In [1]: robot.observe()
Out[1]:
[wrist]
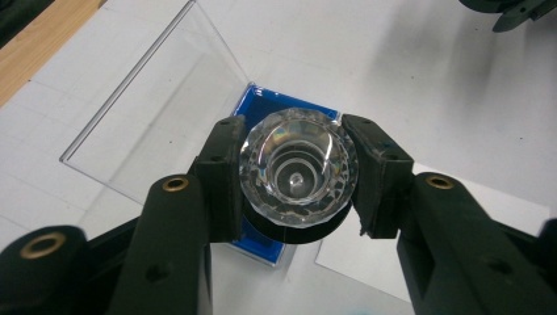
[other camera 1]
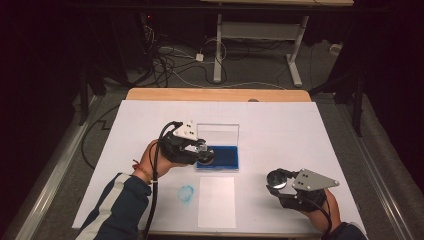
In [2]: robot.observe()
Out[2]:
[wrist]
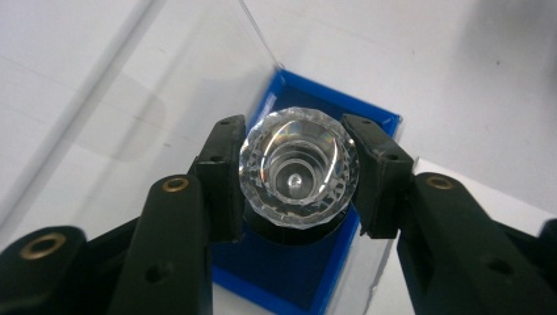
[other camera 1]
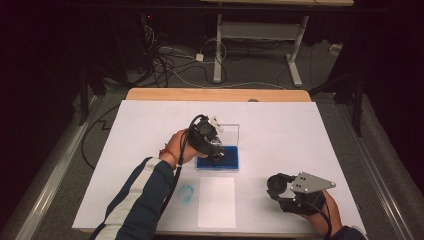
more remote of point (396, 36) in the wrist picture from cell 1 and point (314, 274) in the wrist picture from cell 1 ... point (396, 36) in the wrist picture from cell 1
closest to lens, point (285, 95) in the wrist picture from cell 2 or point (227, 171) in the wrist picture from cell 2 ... point (227, 171) in the wrist picture from cell 2
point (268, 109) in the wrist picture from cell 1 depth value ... 0.247 metres
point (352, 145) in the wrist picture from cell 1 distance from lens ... 0.096 metres
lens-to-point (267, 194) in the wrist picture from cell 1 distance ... 0.091 metres
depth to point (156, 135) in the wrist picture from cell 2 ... 0.190 metres
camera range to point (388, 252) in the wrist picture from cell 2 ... 0.169 metres
